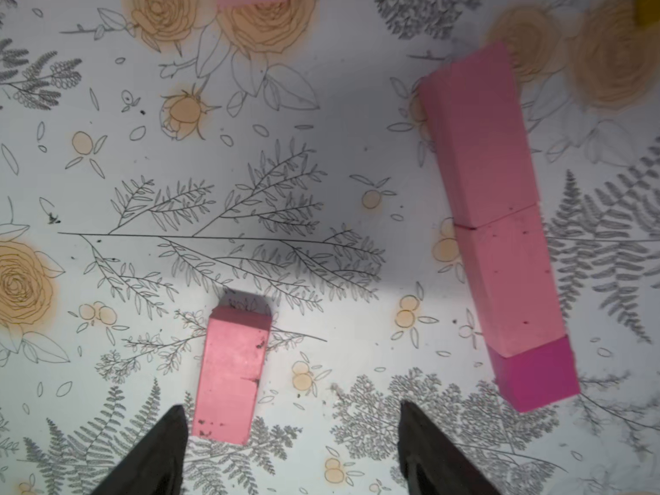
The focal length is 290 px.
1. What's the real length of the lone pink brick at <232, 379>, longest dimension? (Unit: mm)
63 mm.
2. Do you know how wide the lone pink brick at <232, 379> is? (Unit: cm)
2.8 cm.
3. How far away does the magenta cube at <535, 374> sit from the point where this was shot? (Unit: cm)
13.5 cm.
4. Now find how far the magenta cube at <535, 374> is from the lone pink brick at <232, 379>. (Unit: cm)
14.1 cm.
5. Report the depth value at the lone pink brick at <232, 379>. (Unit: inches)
5.4 in.
